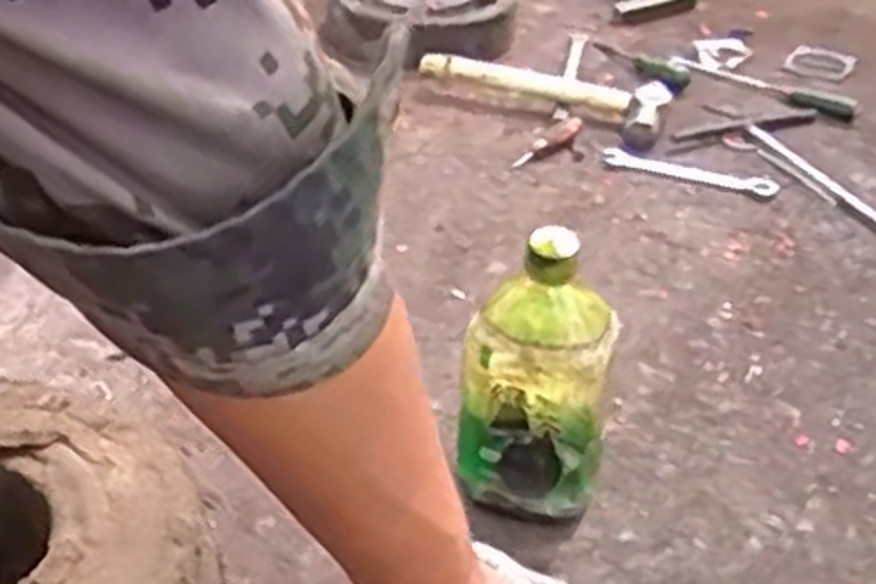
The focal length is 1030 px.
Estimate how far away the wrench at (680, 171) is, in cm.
109.2
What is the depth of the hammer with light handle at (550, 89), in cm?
120.5
